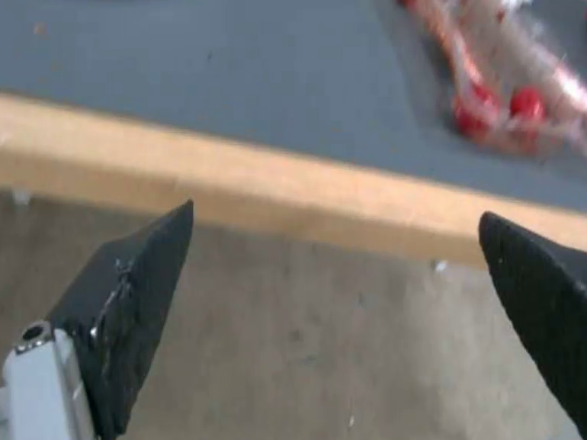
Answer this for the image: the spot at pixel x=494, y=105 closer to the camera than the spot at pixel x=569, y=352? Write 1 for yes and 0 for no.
0
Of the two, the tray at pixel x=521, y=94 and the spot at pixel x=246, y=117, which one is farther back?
tray at pixel x=521, y=94
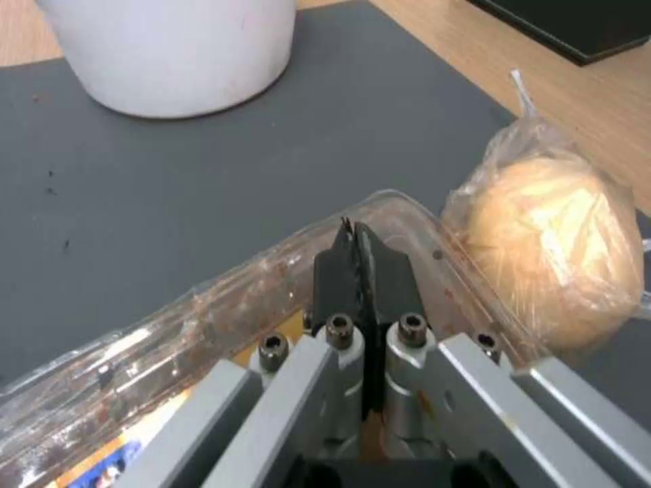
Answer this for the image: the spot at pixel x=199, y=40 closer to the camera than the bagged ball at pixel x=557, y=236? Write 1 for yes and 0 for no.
0
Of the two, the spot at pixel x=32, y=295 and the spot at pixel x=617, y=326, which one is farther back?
spot at pixel x=32, y=295
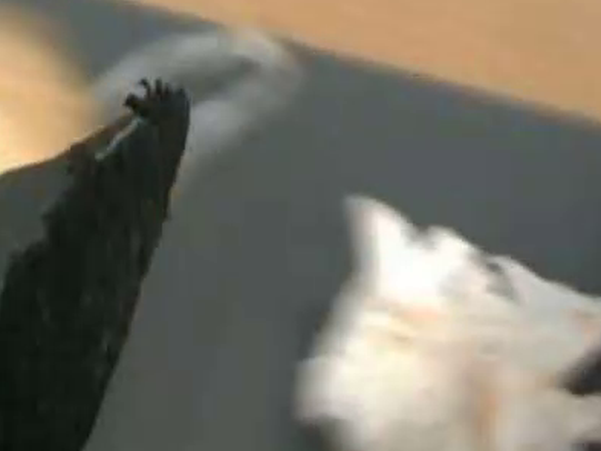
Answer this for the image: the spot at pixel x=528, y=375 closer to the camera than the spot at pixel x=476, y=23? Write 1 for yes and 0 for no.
1
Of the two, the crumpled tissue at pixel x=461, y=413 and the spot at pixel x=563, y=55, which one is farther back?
spot at pixel x=563, y=55
